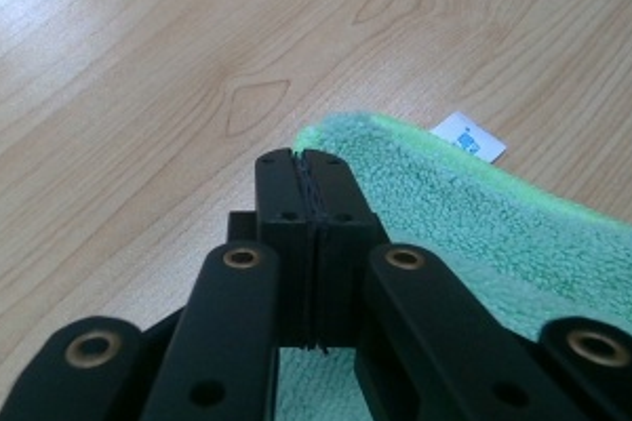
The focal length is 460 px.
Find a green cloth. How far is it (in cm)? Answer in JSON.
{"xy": [550, 262], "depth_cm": 11.7}
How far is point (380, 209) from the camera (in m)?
0.13
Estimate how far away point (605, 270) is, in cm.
11.4
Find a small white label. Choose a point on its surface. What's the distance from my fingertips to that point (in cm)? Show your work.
Where the fingertips would meet: pixel (287, 176), depth ≈ 10.8 cm
Small white label: pixel (458, 129), depth ≈ 15.4 cm
Forward = object depth − fingertip depth = 15.4 − 10.8 = 4.6 cm
Right of the fingertips ≈ 6.0 cm
Down from the fingertips ≈ -1.8 cm
Distance = √(forward² + right² + down²) = √(4.6² + 6.0² + (-1.8)²) = 7.8 cm
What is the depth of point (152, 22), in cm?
17.6
